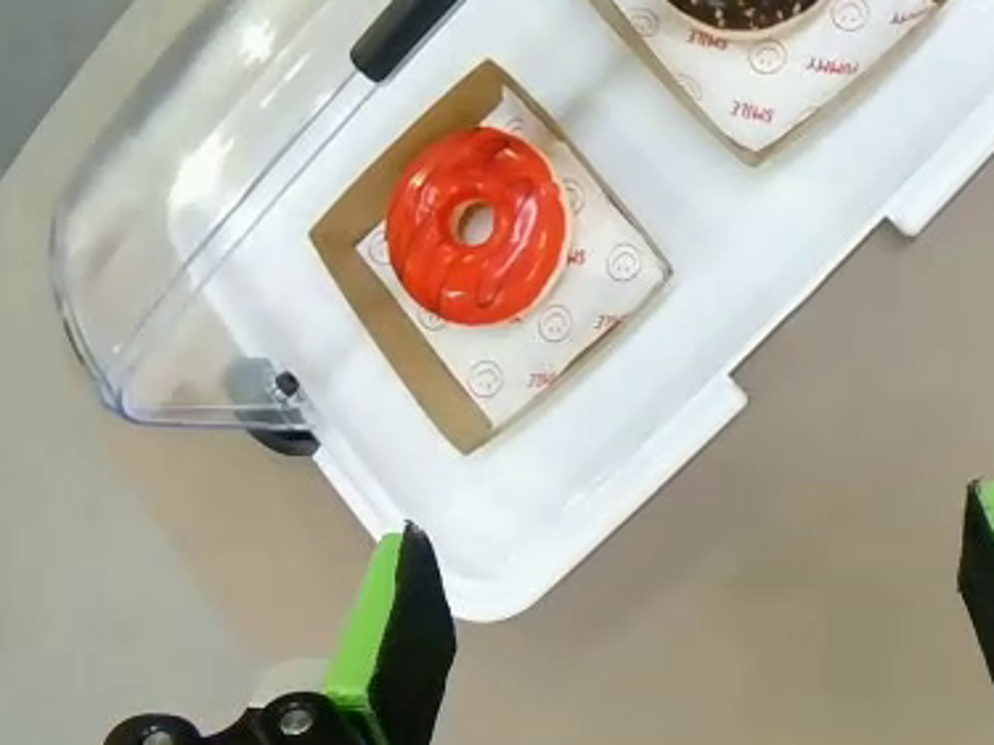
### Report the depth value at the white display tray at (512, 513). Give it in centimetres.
43.5

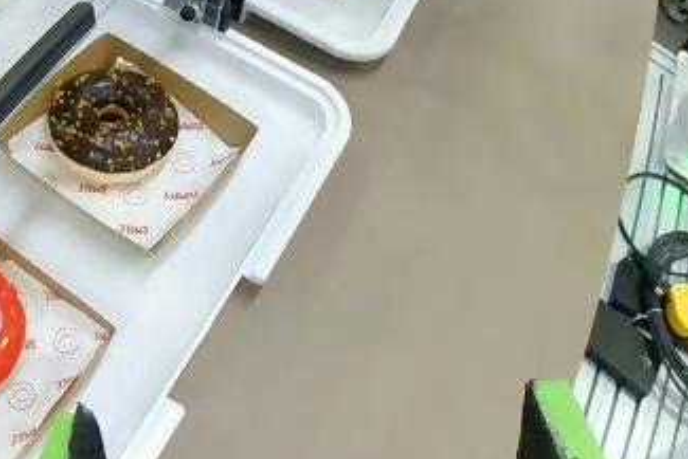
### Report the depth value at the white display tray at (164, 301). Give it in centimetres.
50.1

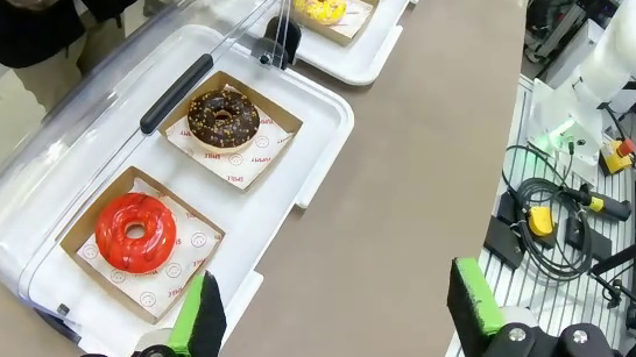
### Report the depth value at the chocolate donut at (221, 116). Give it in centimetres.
55.9

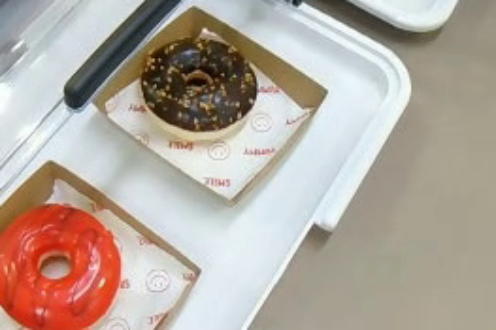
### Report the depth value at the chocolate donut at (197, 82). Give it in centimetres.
52.9

